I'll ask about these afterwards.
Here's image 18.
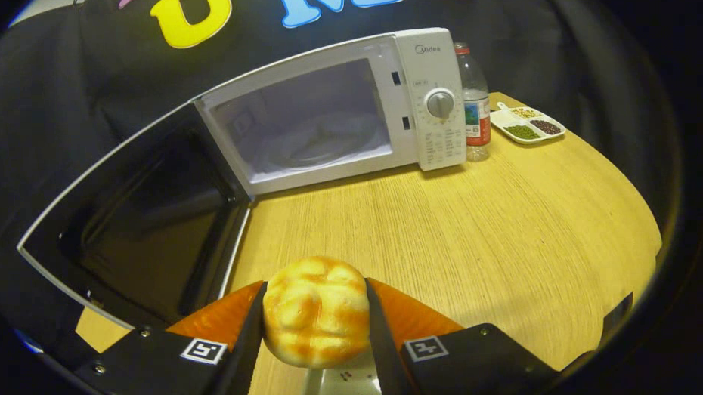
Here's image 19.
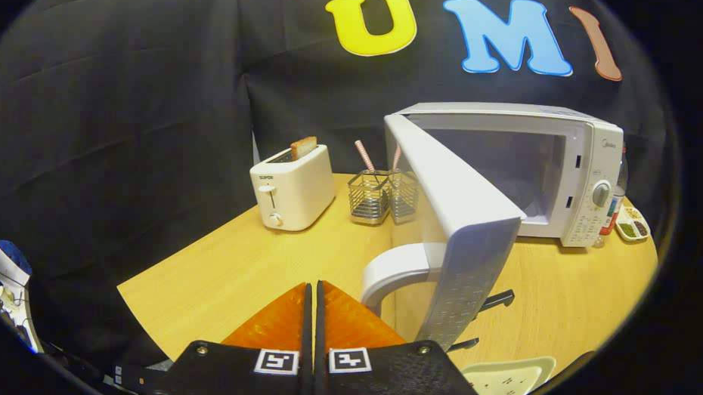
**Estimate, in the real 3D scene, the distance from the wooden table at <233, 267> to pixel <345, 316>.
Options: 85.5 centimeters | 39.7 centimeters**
39.7 centimeters

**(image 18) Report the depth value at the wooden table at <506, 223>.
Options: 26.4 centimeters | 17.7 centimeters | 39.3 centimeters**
26.4 centimeters

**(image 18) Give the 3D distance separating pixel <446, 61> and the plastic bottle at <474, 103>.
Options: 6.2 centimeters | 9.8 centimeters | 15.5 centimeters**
9.8 centimeters

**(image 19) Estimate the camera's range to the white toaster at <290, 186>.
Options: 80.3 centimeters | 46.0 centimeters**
46.0 centimeters

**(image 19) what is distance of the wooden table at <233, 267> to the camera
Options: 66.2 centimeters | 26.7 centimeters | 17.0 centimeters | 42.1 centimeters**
42.1 centimeters

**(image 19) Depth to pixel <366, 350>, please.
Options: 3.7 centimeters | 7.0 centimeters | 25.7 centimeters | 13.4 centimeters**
7.0 centimeters

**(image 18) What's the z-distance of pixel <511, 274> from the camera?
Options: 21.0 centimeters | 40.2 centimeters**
21.0 centimeters

